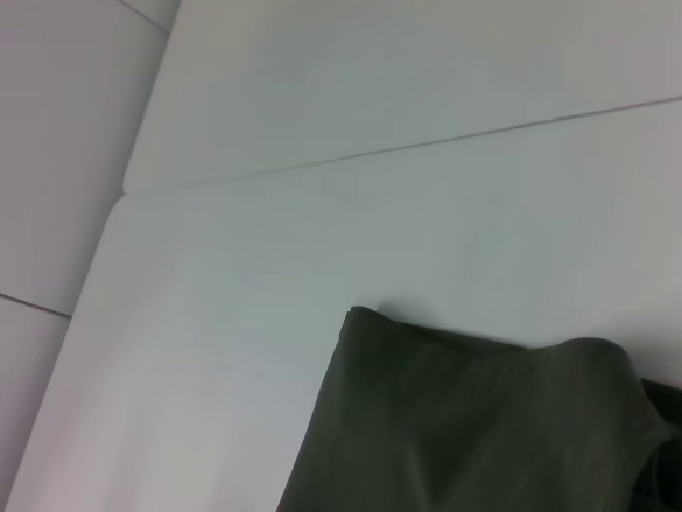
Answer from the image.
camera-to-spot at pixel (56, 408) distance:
77.7cm
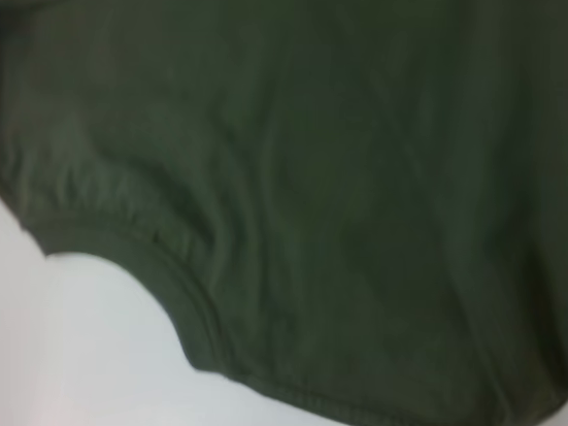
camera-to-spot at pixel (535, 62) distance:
24.2cm
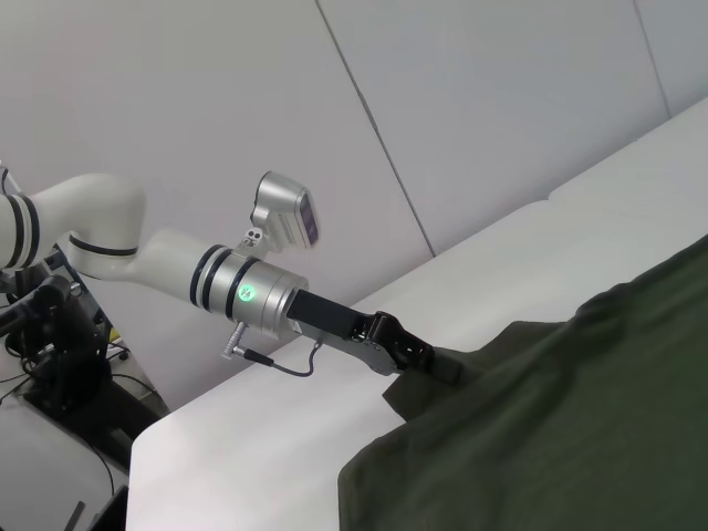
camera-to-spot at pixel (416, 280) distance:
83.2cm
